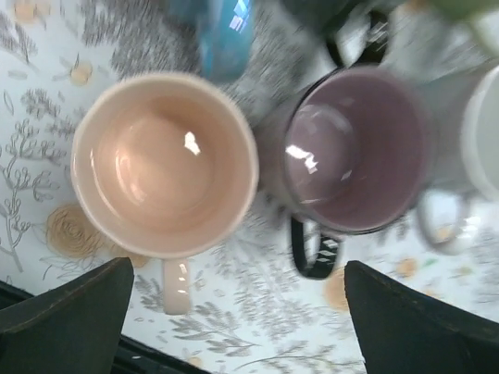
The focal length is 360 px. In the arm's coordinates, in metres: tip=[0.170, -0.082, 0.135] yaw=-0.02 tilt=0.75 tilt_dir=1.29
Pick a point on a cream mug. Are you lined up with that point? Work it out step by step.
Cream mug: at (165, 164)
Going straight down, the gripper lands at: (221, 249)
Error right in the picture ≈ -0.026 m
Error up in the picture ≈ 0.042 m
Picture right, in the arm's axes = (cos(yaw), sin(yaw)) = (cos(-0.02), sin(-0.02)) = (1.000, -0.020)
Picture up, in the arm's axes = (-sin(yaw), cos(yaw)) = (0.020, 1.000)
Move = error right × picture right + error up × picture up = -0.026 × (1.000, -0.020) + 0.042 × (0.020, 1.000) = (-0.025, 0.043) m
Target = tip + move = (0.170, -0.082) + (-0.025, 0.043) = (0.145, -0.039) m
Distance to move = √((-0.025)² + 0.043²) = 0.050 m
Lined up (within 0.02 m)? 0.050 ≥ 0.02, so no
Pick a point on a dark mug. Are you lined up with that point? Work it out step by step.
Dark mug: at (343, 147)
Going straight down, the gripper lands at: (221, 249)
Error right in the picture ≈ 0.107 m
Error up in the picture ≈ 0.056 m
Picture right, in the arm's axes = (cos(yaw), sin(yaw)) = (cos(-0.02), sin(-0.02)) = (1.000, -0.020)
Picture up, in the arm's axes = (-sin(yaw), cos(yaw)) = (0.020, 1.000)
Move = error right × picture right + error up × picture up = 0.107 × (1.000, -0.020) + 0.056 × (0.020, 1.000) = (0.108, 0.054) m
Target = tip + move = (0.170, -0.082) + (0.108, 0.054) = (0.278, -0.028) m
Distance to move = √(0.108² + 0.054²) = 0.121 m
Lined up (within 0.02 m)? 0.121 ≥ 0.02, so no
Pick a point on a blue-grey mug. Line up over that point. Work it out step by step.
Blue-grey mug: at (222, 22)
Going straight down, the gripper lands at: (221, 249)
Error right in the picture ≈ 0.000 m
Error up in the picture ≈ 0.107 m
Picture right, in the arm's axes = (cos(yaw), sin(yaw)) = (cos(-0.02), sin(-0.02)) = (1.000, -0.020)
Picture up, in the arm's axes = (-sin(yaw), cos(yaw)) = (0.020, 1.000)
Move = error right × picture right + error up × picture up = 0.000 × (1.000, -0.020) + 0.107 × (0.020, 1.000) = (0.002, 0.107) m
Target = tip + move = (0.170, -0.082) + (0.002, 0.107) = (0.172, 0.025) m
Distance to move = √(0.002² + 0.107²) = 0.107 m
Lined up already (within 0.02 m)? 0.107 ≥ 0.02, so no
